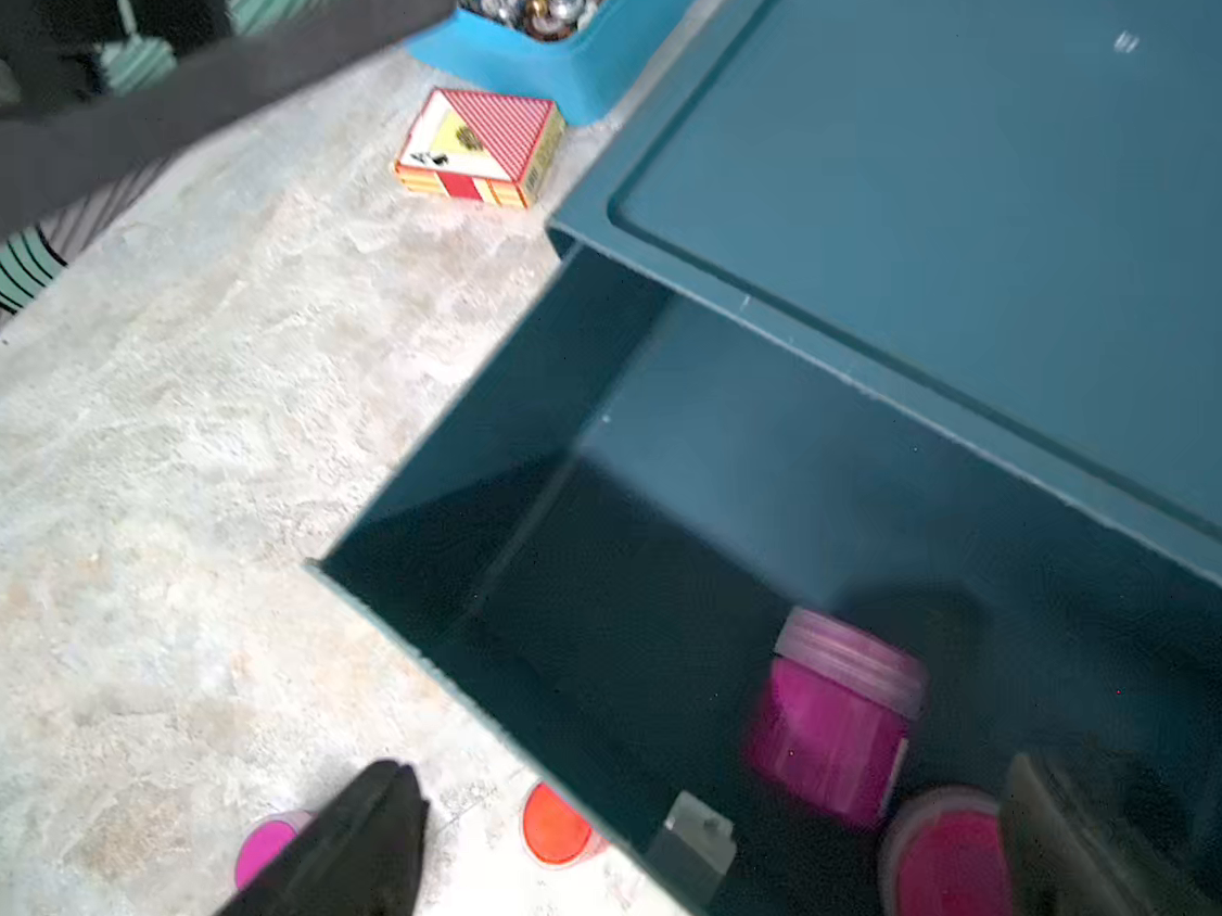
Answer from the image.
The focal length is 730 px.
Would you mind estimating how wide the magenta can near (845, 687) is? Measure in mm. approximately 34 mm
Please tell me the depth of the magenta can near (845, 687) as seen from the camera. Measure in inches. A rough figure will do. approximately 7 in
